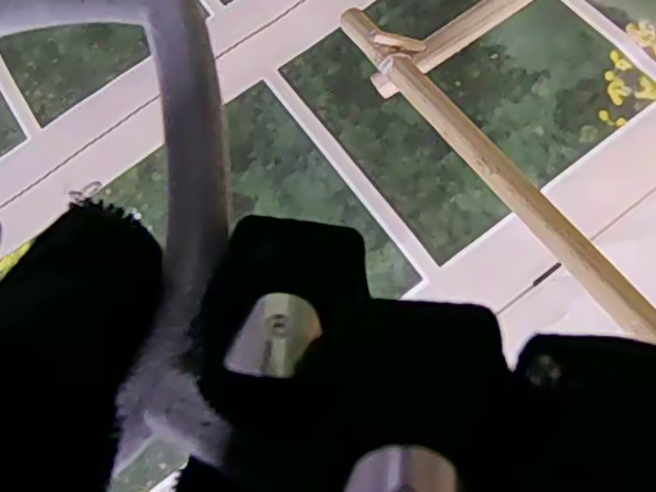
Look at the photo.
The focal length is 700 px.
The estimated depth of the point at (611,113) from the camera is 18.8 in.
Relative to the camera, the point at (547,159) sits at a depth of 18.6 in.
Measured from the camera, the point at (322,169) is 19.9 in away.
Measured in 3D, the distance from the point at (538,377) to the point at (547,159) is 16.8 in.
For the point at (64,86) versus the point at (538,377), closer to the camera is the point at (538,377).
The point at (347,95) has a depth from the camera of 20.4 in.
